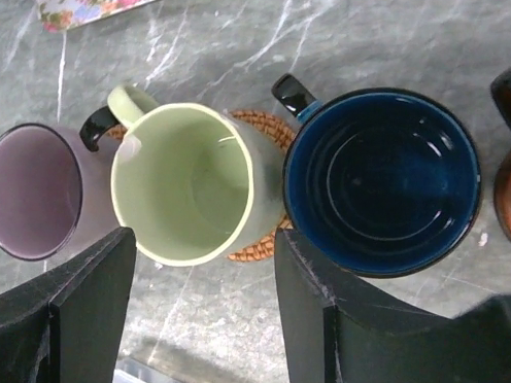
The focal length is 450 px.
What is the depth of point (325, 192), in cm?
28.6
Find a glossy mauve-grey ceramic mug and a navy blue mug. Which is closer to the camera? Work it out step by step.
Glossy mauve-grey ceramic mug: at (44, 181), depth: about 33.9 cm
Navy blue mug: at (381, 169), depth: about 28.2 cm
Comparison: 28.2 < 33.9
Closer to the camera: navy blue mug
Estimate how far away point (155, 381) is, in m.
0.344
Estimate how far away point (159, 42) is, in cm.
35.6
